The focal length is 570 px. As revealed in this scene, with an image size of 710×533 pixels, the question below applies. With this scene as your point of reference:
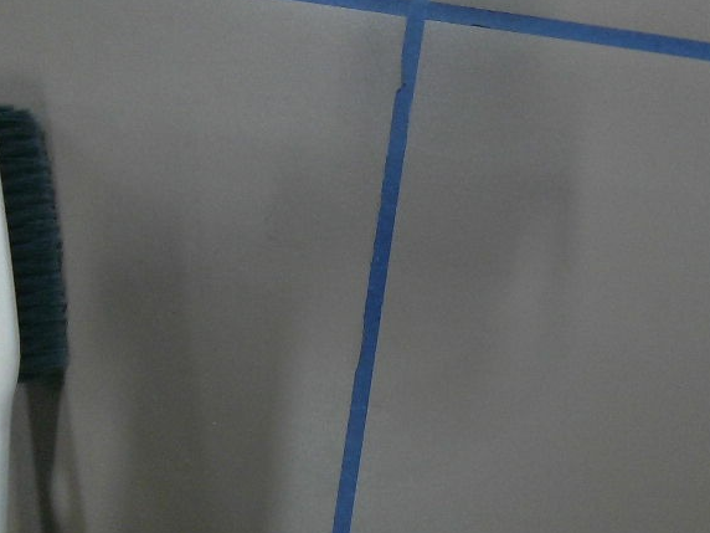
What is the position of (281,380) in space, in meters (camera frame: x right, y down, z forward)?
(-0.042, 0.065, 0.326)

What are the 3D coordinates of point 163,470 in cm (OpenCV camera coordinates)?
(-10.9, 11.6, 32.9)

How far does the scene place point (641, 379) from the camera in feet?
1.059

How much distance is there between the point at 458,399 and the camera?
325 millimetres

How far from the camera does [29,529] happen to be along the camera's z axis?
331 mm

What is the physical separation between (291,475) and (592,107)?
0.268m

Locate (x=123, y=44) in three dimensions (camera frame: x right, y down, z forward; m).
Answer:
(-0.128, -0.123, 0.321)

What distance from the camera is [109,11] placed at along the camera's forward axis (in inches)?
12.63

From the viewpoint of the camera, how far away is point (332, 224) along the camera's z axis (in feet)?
1.058

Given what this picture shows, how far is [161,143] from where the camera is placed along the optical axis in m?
0.322

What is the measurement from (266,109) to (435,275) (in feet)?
0.432

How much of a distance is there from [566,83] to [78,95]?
0.271 meters

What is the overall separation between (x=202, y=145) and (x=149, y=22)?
0.073 meters

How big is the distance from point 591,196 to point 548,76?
72 mm

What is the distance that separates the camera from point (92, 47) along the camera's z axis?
32.1 centimetres

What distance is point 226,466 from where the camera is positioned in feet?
1.076

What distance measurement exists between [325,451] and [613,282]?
190 millimetres

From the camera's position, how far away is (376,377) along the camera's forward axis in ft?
1.068
